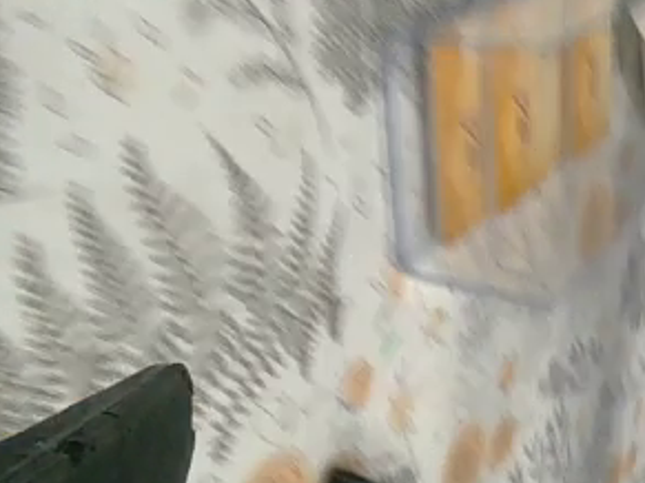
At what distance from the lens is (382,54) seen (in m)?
0.331

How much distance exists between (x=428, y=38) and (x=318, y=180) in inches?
3.09

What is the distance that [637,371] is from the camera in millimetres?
653

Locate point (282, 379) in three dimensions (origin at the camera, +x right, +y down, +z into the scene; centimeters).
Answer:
(-1.2, 4.5, 31.7)

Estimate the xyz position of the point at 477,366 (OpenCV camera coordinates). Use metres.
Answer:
(0.072, 0.058, 0.434)

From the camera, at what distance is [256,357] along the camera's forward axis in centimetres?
30.4

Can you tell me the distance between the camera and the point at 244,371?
11.84 inches

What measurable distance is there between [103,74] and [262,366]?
0.109m

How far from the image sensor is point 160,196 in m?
0.261

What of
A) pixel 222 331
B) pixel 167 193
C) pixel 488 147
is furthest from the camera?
pixel 488 147

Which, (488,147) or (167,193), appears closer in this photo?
(167,193)

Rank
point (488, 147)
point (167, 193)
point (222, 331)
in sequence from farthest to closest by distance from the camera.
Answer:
point (488, 147) > point (222, 331) > point (167, 193)

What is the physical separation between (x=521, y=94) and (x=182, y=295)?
21.1cm

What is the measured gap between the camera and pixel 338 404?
34.5cm

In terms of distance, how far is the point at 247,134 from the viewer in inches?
11.19

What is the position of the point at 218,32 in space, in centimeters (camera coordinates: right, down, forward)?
(-2.7, -5.7, 26.8)

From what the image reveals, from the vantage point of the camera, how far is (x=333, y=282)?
331 mm

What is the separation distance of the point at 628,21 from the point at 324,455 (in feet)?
1.045

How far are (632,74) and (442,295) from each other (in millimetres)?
231

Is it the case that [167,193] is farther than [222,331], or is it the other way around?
[222,331]

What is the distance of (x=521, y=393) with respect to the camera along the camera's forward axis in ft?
1.586

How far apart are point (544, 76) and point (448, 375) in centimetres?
14.6
